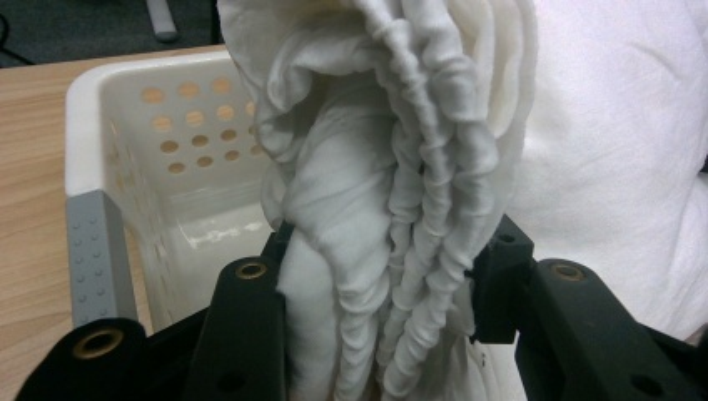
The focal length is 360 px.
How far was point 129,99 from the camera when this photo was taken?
157 millimetres

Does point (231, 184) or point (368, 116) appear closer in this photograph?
point (368, 116)

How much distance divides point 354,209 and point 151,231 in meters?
0.120

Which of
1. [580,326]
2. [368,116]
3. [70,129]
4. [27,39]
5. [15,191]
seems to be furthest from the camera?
[27,39]

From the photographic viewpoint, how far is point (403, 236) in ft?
0.245

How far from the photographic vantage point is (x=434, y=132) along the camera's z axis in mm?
60

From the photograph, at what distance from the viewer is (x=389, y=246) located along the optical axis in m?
0.078

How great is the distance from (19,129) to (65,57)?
1.265 metres

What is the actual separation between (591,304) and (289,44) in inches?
2.86

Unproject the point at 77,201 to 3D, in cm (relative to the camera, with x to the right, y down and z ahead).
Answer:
(-8.5, 0.0, 11.1)

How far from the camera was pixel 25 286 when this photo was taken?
0.562 feet

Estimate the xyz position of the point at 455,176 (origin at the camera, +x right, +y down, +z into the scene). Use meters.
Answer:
(0.018, -0.004, 0.063)

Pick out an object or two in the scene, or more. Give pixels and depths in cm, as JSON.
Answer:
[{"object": "cloth", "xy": [393, 243], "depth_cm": 7.8}, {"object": "basket wall", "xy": [167, 151], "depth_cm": 18.7}]

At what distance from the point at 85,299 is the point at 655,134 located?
19.8 centimetres

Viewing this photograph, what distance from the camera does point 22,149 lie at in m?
0.215

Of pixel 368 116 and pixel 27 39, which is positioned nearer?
pixel 368 116

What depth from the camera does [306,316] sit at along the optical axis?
0.233ft

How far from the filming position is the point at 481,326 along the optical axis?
77 mm
